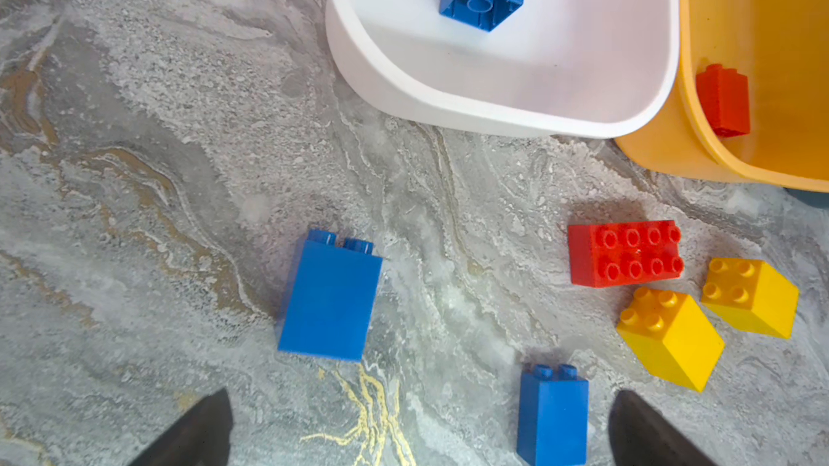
### If you stood behind the camera looking the way it points, which hand would be on the side of the chunky blue studded plastic brick @ 554,395: left or right?
A. right
B. left
A. right

### To bring the shallow white plastic tub @ 570,69 to the middle of the view, should the viewport pan right or left?
A. left
B. right
B. right

